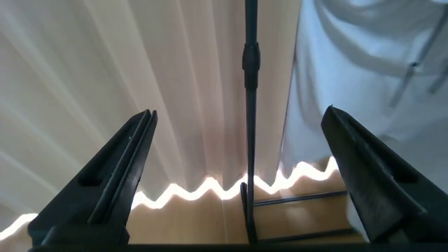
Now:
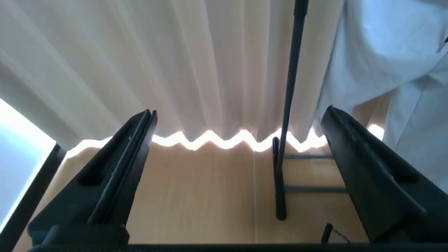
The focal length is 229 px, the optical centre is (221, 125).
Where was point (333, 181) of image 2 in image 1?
[307, 225]
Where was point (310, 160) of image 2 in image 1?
[280, 205]
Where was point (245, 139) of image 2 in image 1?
[212, 187]
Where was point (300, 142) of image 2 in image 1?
[269, 185]
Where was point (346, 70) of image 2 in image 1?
[303, 121]
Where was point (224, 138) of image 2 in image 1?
[189, 190]
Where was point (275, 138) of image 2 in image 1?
[242, 184]
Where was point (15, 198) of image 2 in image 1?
out of view
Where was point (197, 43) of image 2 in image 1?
[150, 104]
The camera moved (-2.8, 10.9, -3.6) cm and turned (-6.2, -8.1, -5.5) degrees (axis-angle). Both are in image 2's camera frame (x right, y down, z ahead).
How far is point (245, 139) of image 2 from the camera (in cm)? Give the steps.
Same point in image 1: (212, 187)
Lens distortion: small
Without the rotation = (212, 187) rotated by (6.2, 8.1, 5.5) degrees = (240, 162)
Disparity in y = 162 − 139 = 23 px
Pixels from centre = 162 − 125 = 37 px
Depth = (focal length × move down − pixels from centre × move ahead) ÷ disparity = (229 × 10.9 − 37 × (-3.6)) ÷ 23 = (2496.1 − (-133.2)) ÷ 23 = 2629.3 ÷ 23 = 114.3 cm
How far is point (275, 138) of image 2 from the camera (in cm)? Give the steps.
Same point in image 1: (242, 184)
Lens distortion: small
Without the rotation = (242, 184) rotated by (6.2, 8.1, 5.5) degrees = (270, 162)
Disparity in y = 162 − 138 = 24 px
Pixels from centre = 162 − 125 = 37 px
Depth = (focal length × move down − pixels from centre × move ahead) ÷ disparity = (229 × 10.9 − 37 × (-3.6)) ÷ 24 = (2496.1 − (-133.2)) ÷ 24 = 2629.3 ÷ 24 = 109.6 cm
